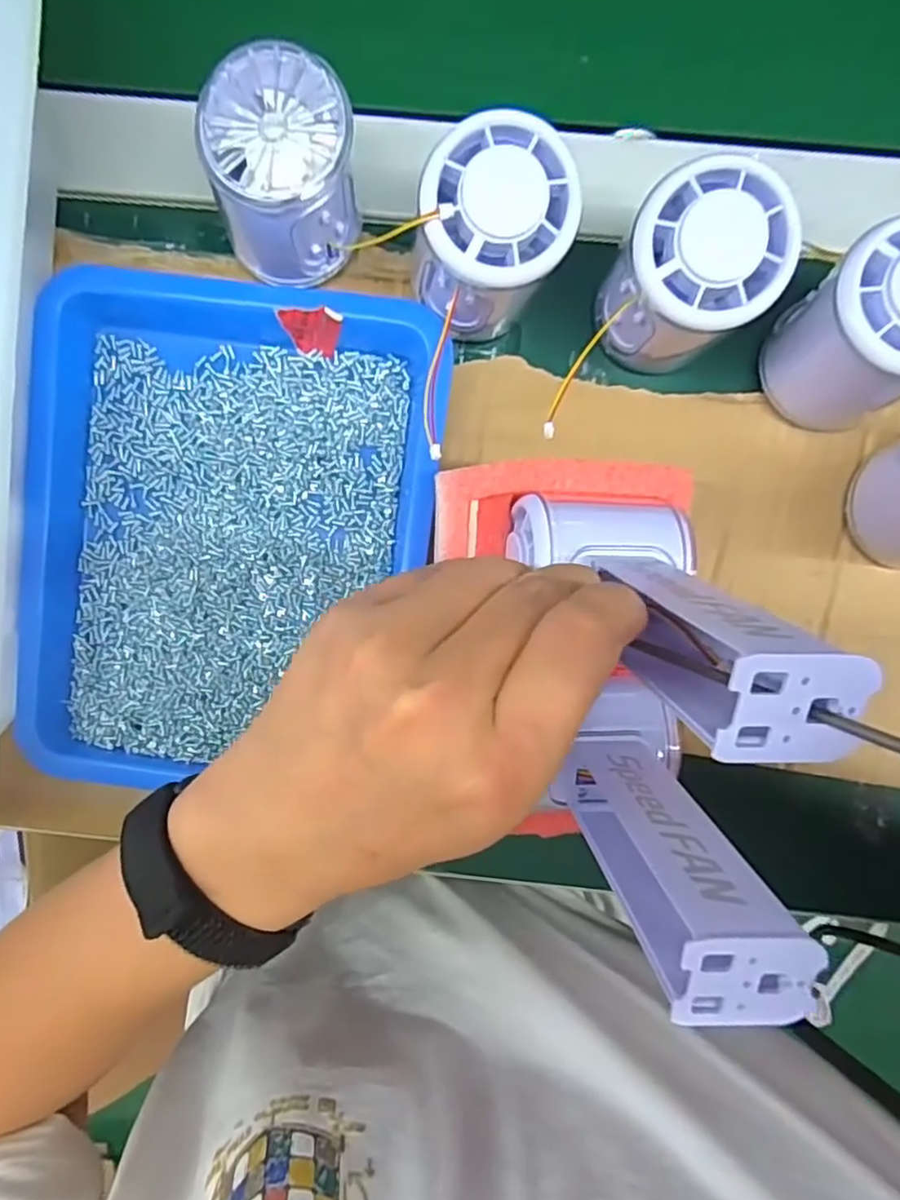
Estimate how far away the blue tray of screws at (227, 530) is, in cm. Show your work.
Edges: (141, 270), (141, 790)
Actual span: about 22.7 cm
Apparent span = 790 - 270 = 520 px
Focal length: about 640 px
Depth = focal length * actual span / apparent span = 640 * 22.7 / 520 = 27.9 cm
